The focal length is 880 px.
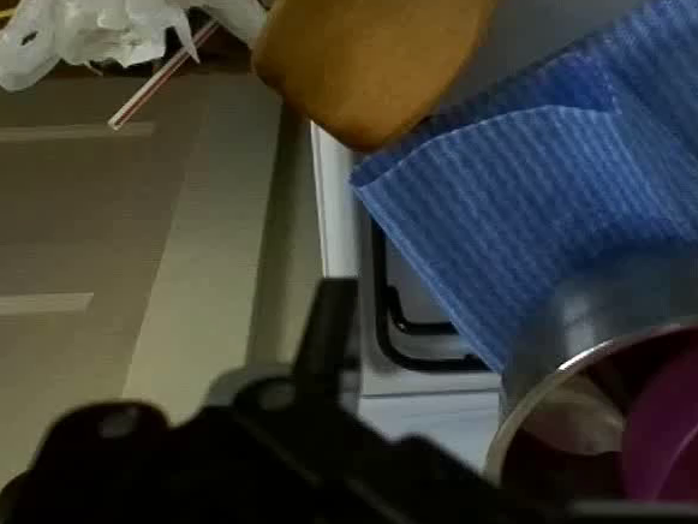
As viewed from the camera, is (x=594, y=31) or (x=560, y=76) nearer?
(x=560, y=76)

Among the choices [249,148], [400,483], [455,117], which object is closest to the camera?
[400,483]

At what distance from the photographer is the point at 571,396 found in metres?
0.358

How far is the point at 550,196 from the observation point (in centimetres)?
35.6

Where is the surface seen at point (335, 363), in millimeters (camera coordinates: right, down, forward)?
(-2, 14, 128)

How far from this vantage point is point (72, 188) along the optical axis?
1120 mm

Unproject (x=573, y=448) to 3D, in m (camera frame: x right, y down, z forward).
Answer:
(0.095, 0.079, 0.370)

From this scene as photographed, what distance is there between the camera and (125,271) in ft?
3.225

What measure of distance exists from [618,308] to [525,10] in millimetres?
126

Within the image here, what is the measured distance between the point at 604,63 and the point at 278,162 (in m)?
0.762

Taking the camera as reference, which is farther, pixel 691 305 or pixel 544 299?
pixel 544 299

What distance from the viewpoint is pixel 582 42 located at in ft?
1.089

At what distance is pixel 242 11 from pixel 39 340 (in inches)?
17.39

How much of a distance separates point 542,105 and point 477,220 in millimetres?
64

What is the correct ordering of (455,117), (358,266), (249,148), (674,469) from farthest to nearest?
(249,148) → (358,266) → (455,117) → (674,469)

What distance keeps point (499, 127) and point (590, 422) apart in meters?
0.129

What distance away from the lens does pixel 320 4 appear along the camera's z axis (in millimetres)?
311

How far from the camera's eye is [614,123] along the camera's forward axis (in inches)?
11.75

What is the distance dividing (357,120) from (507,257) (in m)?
0.093

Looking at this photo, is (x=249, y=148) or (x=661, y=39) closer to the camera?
(x=661, y=39)

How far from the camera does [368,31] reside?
1.031 feet

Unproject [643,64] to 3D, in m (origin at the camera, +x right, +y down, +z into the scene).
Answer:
(0.113, -0.076, 0.327)

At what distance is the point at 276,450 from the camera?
0.352 ft
